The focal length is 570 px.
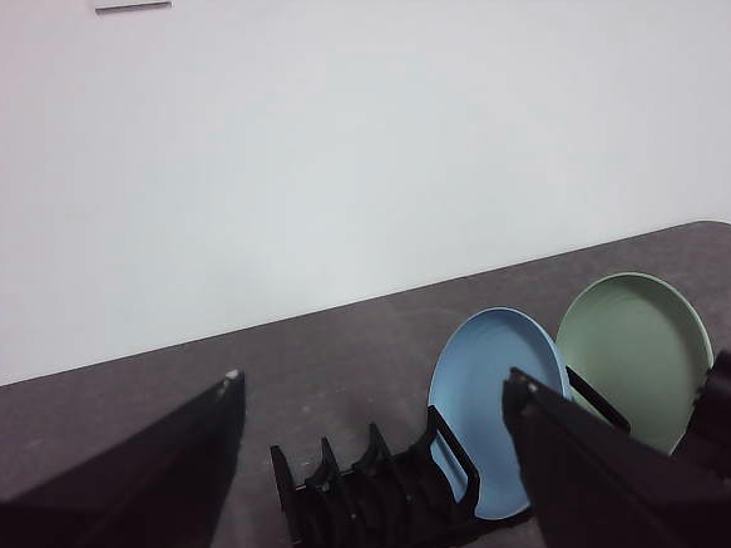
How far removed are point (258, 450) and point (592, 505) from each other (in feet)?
2.08

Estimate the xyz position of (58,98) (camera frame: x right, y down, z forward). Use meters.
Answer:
(-0.371, -0.213, 0.700)

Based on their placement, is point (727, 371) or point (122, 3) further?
point (122, 3)

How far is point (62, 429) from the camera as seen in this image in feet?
2.42

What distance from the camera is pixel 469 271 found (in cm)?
101.0

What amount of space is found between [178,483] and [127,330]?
834mm

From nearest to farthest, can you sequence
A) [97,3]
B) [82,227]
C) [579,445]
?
[579,445]
[97,3]
[82,227]

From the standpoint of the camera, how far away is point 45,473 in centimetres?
67.1

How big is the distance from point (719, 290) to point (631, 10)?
45.3cm

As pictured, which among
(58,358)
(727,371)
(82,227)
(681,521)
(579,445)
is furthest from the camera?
(58,358)

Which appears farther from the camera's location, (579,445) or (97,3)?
(97,3)

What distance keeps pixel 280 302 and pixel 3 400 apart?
40.5cm

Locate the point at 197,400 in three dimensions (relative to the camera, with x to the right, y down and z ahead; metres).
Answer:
(-0.033, 0.025, 0.114)

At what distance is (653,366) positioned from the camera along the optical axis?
0.59 m

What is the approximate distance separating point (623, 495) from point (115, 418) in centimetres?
77.3

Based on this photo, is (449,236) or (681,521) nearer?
(681,521)

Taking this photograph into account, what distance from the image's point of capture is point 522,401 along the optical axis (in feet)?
0.39

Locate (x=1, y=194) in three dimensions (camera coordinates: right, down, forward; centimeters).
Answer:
(-45.9, -10.0, 73.1)

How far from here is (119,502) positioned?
0.262 ft

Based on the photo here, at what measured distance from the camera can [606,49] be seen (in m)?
0.88

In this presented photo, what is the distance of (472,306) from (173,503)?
2.769 feet

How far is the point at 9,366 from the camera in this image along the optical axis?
833 mm

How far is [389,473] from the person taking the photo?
60.8 cm
